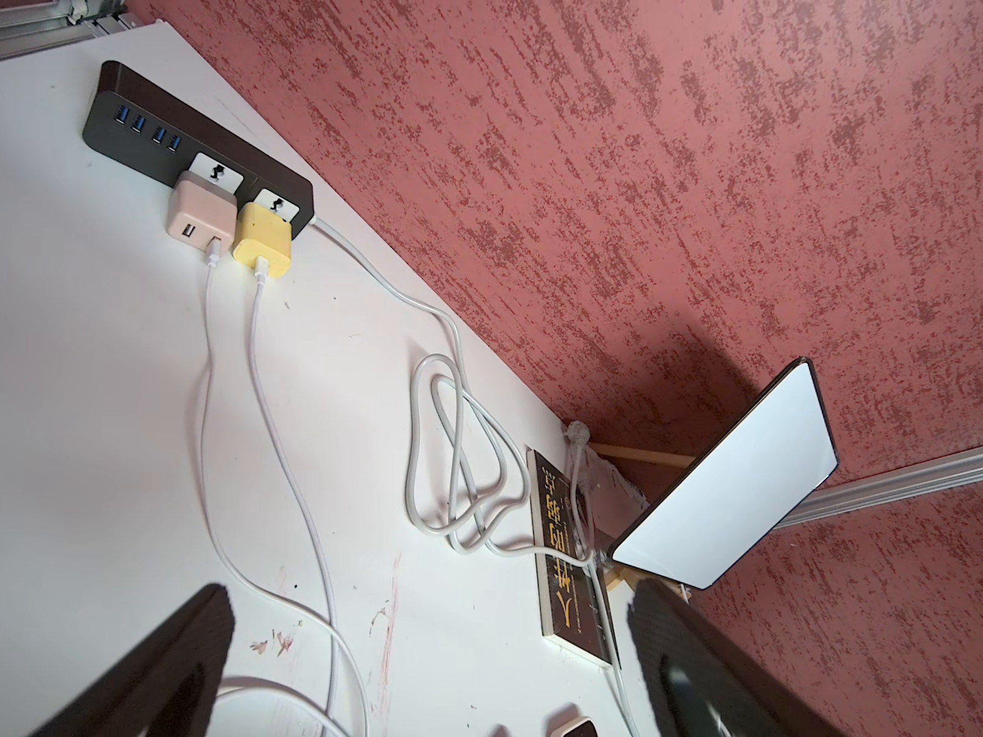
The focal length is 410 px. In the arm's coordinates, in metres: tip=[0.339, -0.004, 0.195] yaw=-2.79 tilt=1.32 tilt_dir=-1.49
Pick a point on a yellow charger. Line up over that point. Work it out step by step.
Yellow charger: pixel (262, 231)
Where the gripper would land: (141, 682)
Error right in the picture ≈ -0.040 m, ignoring height (the point only appears right of the landing spot because of the viewpoint)
Error up in the picture ≈ 0.272 m
Picture right, in the arm's axes = (cos(yaw), sin(yaw)) = (cos(-2.79), sin(-2.79)) = (-0.939, -0.344)
Picture up, in the arm's axes = (-sin(yaw), cos(yaw)) = (0.344, -0.939)
Move = error right · picture right + error up · picture up = -0.040 · (-0.939, -0.344) + 0.272 · (0.344, -0.939) = (0.131, -0.242) m
Target = tip + move = (0.339, -0.004) + (0.131, -0.242) = (0.470, -0.246) m
Distance to move = √(0.131² + (-0.242)²) = 0.275 m
Already lined up (within 0.02 m)? 0.275 ≥ 0.02, so no
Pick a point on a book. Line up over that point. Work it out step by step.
Book: pixel (569, 607)
Where the gripper would land: (141, 682)
Error right in the picture ≈ 0.391 m
Error up in the picture ≈ 0.093 m
Picture right, in the arm's axes = (cos(yaw), sin(yaw)) = (cos(-2.79), sin(-2.79)) = (-0.939, -0.344)
Picture up, in the arm's axes = (-sin(yaw), cos(yaw)) = (0.344, -0.939)
Move = error right · picture right + error up · picture up = 0.391 · (-0.939, -0.344) + 0.093 · (0.344, -0.939) = (-0.335, -0.222) m
Target = tip + move = (0.339, -0.004) + (-0.335, -0.222) = (0.004, -0.226) m
Distance to move = √((-0.335)² + (-0.222)²) = 0.402 m
Already lined up (within 0.02 m)? 0.402 ≥ 0.02, so no
